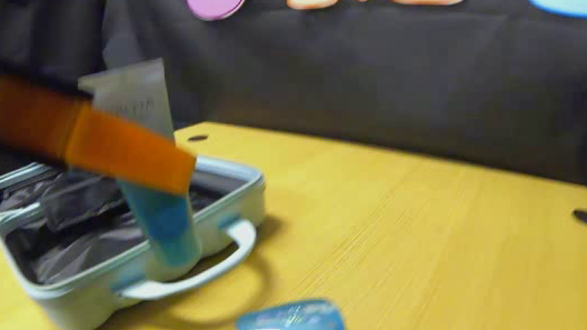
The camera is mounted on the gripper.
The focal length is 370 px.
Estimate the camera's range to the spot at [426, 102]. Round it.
approximately 67 centimetres

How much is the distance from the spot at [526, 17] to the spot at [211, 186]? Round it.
approximately 65 centimetres

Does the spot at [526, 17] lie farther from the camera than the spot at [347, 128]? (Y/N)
N

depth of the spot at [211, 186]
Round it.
approximately 51 centimetres

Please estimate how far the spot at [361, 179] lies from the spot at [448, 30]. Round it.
approximately 37 centimetres

